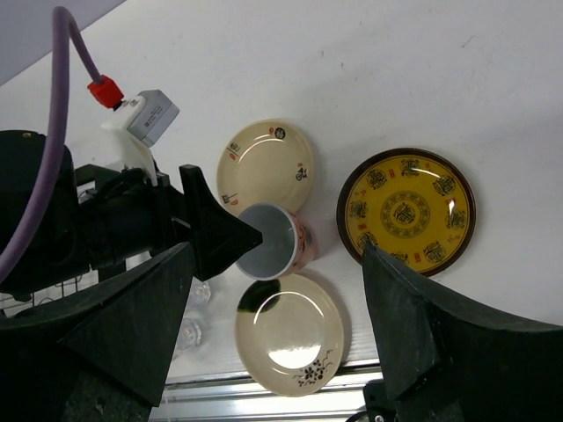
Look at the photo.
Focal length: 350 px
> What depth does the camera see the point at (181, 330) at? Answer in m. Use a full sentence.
In camera coordinates, the point at (181, 330) has a depth of 0.517 meters.
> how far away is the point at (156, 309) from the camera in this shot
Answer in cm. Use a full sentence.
In camera coordinates, the point at (156, 309) has a depth of 11.0 centimeters.
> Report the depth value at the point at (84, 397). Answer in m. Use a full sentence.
Seen from the camera, the point at (84, 397) lies at a depth of 0.073 meters.
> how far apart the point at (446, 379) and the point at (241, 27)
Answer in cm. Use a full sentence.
Between the point at (446, 379) and the point at (241, 27), the distance is 58.2 centimeters.
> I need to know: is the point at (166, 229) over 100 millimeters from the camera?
yes
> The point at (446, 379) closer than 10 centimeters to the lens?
yes
